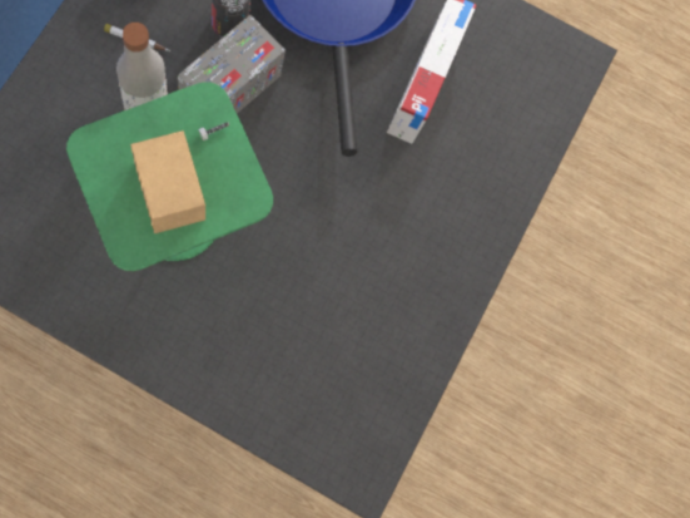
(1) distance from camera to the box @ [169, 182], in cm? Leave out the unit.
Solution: 104
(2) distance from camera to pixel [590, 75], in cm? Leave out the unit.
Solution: 141
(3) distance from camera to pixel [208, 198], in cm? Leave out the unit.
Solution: 110
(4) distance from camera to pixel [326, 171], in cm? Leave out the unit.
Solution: 132
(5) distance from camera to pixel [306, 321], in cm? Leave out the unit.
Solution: 126
